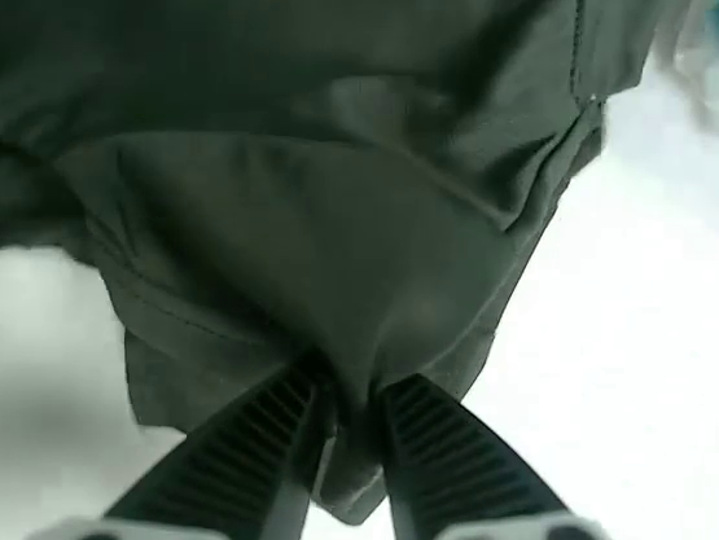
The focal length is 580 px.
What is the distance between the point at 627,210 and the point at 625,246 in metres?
0.013

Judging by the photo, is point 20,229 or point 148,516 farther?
point 20,229

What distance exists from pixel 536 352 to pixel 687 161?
3.39 inches

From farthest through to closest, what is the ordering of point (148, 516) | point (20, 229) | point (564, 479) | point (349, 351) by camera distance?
point (564, 479), point (20, 229), point (349, 351), point (148, 516)

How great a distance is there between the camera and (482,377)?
22.1cm

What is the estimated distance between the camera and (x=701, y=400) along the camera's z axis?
0.224 metres

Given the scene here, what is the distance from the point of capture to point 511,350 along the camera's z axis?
0.218 m

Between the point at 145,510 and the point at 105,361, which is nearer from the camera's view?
the point at 145,510

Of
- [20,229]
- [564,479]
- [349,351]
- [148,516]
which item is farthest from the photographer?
[564,479]

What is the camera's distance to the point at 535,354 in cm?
21.9

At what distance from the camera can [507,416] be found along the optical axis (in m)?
0.225

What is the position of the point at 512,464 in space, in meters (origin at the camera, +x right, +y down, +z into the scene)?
(0.025, 0.031, 0.093)

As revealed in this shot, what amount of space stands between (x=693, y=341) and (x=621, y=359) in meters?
0.028

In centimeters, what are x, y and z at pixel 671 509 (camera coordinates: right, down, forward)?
(12.9, 9.9, 23.5)

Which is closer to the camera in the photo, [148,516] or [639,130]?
[148,516]

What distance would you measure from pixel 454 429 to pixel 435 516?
0.93 inches

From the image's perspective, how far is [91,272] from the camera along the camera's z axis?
0.694 ft

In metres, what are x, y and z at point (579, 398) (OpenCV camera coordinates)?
(0.086, 0.050, 0.223)

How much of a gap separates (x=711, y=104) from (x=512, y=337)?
0.101m

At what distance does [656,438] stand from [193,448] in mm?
199

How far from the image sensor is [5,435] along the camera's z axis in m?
0.226

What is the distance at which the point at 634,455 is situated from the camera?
229 mm

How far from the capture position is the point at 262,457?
0.318 feet
